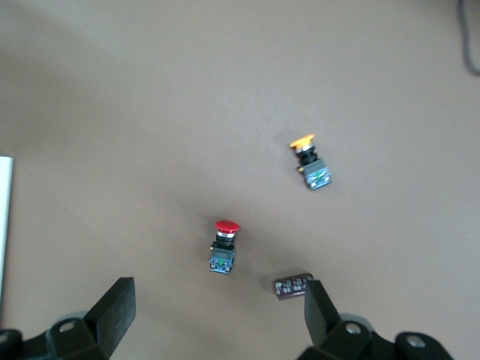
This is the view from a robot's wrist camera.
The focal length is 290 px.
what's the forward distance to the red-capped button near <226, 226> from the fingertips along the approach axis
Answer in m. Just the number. 0.285
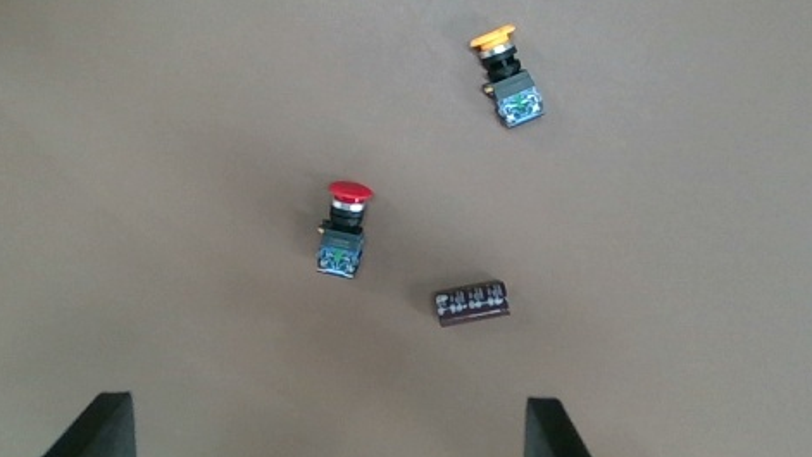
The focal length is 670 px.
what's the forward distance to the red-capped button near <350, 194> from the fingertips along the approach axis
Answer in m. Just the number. 0.402
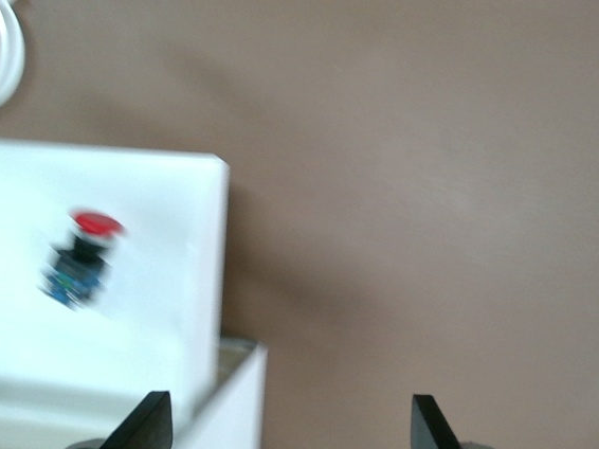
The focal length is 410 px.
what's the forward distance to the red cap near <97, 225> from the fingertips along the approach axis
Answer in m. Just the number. 0.193
